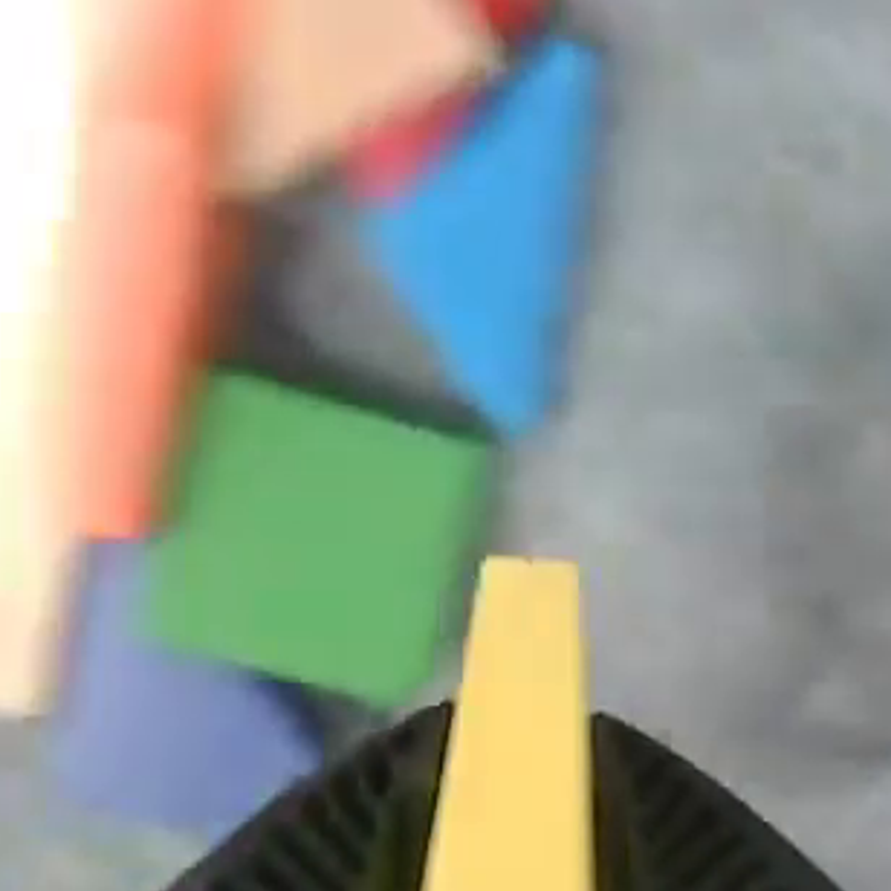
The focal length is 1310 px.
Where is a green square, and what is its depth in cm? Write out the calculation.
Pixel: (310, 551)
Edges: (277, 676), (355, 410)
Size in pixels = √((355 − 277)² + (676 − 410)²) = 277 px
Physical size ≈ 3.8 cm
Distance from the camera = focal length × physical size / size in pixels = 1310 × 3.8 / 277 = 18.0 cm
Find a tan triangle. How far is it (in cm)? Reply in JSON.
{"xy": [363, 30], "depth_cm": 14.7}
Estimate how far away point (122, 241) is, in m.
0.15
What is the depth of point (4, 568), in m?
0.17
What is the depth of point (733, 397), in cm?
17.3
